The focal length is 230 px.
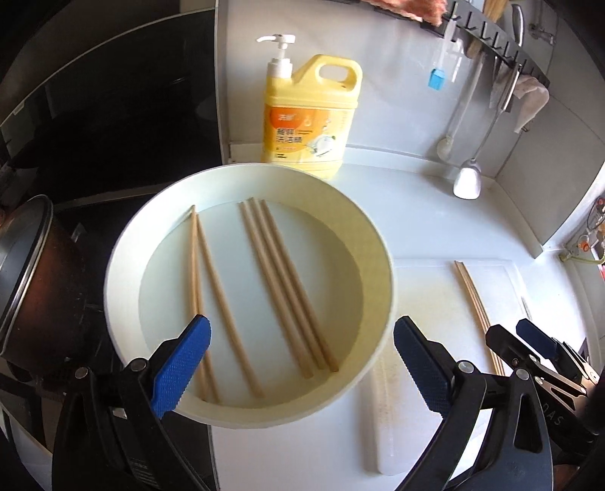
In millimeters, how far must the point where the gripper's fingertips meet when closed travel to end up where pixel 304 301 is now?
110

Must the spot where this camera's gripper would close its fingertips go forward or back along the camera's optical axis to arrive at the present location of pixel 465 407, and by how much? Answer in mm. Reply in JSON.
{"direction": "back", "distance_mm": 87}

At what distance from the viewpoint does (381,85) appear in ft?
1.059

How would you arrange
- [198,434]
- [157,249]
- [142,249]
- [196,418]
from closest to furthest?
[196,418] < [198,434] < [142,249] < [157,249]

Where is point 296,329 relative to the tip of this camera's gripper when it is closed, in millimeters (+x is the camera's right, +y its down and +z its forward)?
(-6, 42, 92)

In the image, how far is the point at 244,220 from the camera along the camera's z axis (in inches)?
11.62

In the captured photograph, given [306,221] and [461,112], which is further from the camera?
[461,112]

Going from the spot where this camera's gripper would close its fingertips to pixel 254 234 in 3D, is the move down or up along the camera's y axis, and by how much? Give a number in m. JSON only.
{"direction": "up", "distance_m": 0.057}

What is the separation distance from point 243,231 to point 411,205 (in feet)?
1.005

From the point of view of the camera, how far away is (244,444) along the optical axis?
164mm

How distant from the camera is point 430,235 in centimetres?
35.5

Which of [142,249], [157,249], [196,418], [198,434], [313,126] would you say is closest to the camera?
[196,418]

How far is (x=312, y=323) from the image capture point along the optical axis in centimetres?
22.7

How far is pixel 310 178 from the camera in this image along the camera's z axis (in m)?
0.280

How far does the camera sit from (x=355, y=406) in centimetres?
19.7

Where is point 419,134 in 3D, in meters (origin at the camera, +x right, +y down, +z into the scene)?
(0.252, -0.256, 0.408)

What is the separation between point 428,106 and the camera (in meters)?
0.353

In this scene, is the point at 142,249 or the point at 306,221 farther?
the point at 306,221

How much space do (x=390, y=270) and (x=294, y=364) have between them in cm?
12.8

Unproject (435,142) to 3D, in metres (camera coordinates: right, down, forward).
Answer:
(0.304, -0.251, 0.423)

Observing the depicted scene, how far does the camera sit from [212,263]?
9.89 inches

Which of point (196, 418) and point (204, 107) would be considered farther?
point (204, 107)

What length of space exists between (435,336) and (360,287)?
0.393 feet

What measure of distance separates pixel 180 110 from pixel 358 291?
0.344m

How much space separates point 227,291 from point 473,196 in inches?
22.08

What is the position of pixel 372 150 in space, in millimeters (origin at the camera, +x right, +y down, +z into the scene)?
(144, -210, 431)

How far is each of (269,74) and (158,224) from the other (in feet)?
0.802
